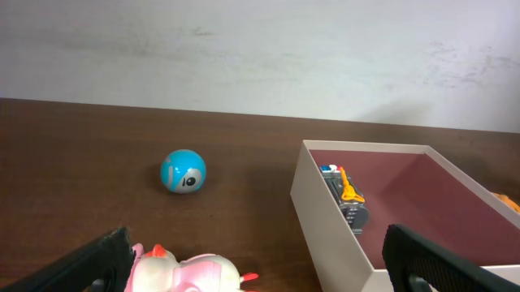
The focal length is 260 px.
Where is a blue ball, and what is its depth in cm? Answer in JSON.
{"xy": [183, 167], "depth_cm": 33.2}
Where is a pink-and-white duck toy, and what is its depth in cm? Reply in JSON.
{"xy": [205, 274], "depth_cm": 21.0}
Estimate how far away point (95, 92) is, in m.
0.559
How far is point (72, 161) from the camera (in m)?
0.391
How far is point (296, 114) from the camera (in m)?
0.644
